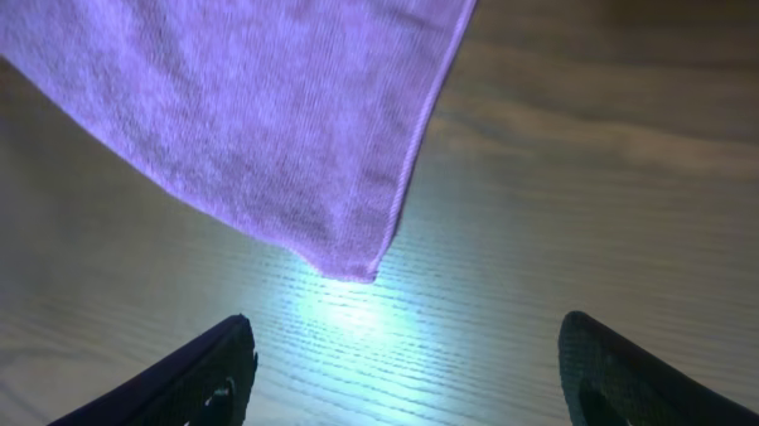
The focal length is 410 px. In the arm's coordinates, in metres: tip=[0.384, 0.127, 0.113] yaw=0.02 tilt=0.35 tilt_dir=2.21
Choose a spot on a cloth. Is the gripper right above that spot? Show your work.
Cloth: at (250, 78)
Spot straight below the gripper: (450, 229)
Offset right in the image ~ -0.109 m
Offset up in the image ~ 0.079 m
Image right, in the arm's axes = (cos(yaw), sin(yaw)) = (cos(0.02), sin(0.02)) = (1.000, 0.020)
Image up, in the arm's axes = (-sin(yaw), cos(yaw)) = (-0.020, 1.000)
Move = offset right * image right + offset up * image up = -0.109 * (1.000, 0.020) + 0.079 * (-0.020, 1.000) = (-0.111, 0.077) m
Target = tip + move = (0.384, 0.127) + (-0.111, 0.077) = (0.273, 0.204) m
Distance to move = sqrt((-0.111)**2 + 0.077**2) = 0.135 m
Lined up (within 0.02 m)? 0.135 >= 0.02, so no
